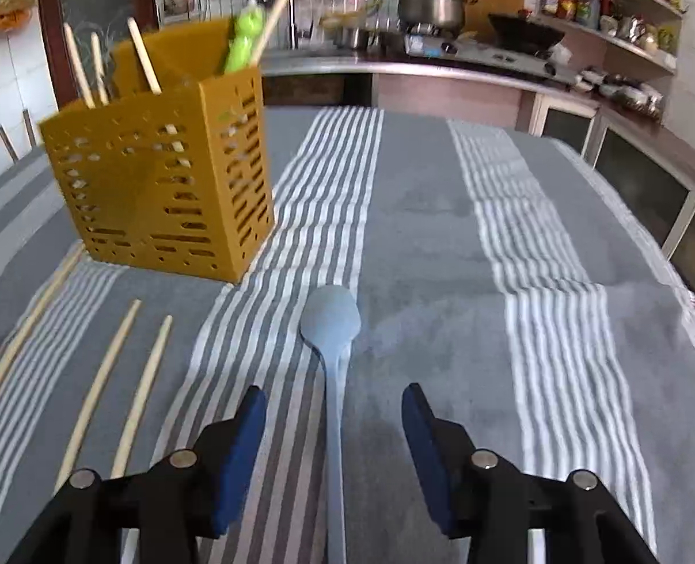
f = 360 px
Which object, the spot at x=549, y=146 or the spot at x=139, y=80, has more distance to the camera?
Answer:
spot at x=549, y=146
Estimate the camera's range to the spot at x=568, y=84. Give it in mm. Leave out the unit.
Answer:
1008
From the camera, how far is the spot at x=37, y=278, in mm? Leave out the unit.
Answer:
223
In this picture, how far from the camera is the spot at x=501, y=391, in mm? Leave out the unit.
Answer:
165
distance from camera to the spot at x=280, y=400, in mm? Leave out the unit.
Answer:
164
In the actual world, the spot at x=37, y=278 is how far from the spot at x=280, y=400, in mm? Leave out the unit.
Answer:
255
